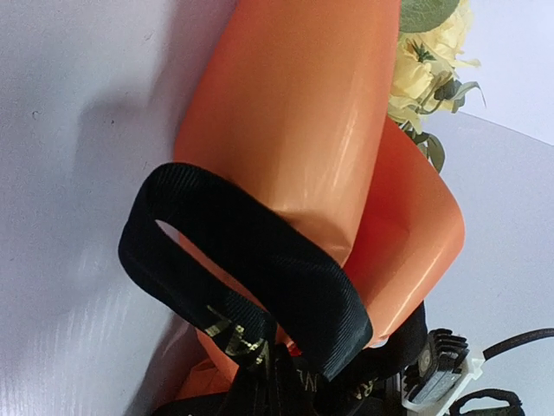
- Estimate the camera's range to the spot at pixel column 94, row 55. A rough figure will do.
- The spot at pixel column 94, row 55 appears at a camera distance of 62 millimeters.
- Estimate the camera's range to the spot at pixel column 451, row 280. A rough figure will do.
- The camera sees the spot at pixel column 451, row 280 at a depth of 595 millimeters.
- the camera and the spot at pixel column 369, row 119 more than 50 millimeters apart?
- Yes.
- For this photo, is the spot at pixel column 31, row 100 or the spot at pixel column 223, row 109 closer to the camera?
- Between the spot at pixel column 223, row 109 and the spot at pixel column 31, row 100, the nearer to the camera turns out to be the spot at pixel column 31, row 100.
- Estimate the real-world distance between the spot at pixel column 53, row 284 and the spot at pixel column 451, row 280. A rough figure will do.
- The distance separating the spot at pixel column 53, row 284 and the spot at pixel column 451, row 280 is roughly 741 millimeters.
